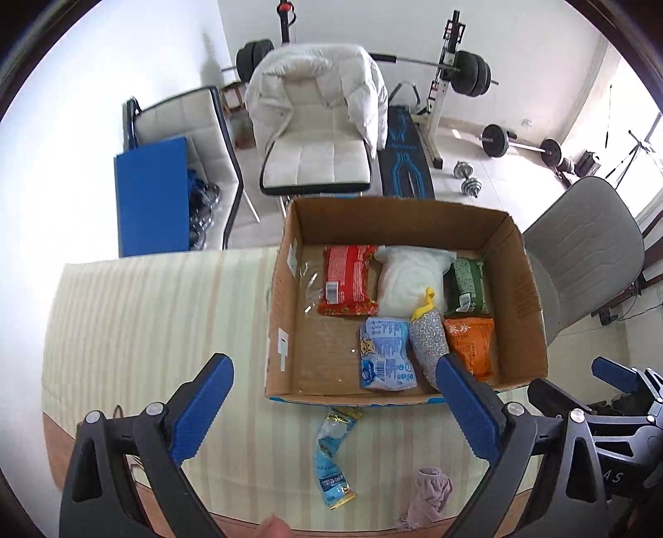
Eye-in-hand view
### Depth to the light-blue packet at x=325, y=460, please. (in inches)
roughly 10 inches

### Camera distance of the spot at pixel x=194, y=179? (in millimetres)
roughly 752 millimetres

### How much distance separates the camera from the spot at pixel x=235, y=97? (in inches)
roughly 45 inches

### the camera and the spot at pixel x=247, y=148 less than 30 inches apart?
no

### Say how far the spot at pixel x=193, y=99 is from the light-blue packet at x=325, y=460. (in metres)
roughly 0.90 metres

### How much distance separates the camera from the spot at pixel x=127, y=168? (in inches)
roughly 22 inches

